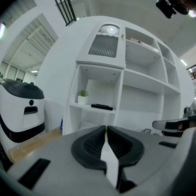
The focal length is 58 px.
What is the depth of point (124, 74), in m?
0.374
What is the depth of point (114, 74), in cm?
37.2
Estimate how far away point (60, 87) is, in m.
0.624
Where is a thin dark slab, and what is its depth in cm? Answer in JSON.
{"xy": [101, 107], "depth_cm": 29.4}
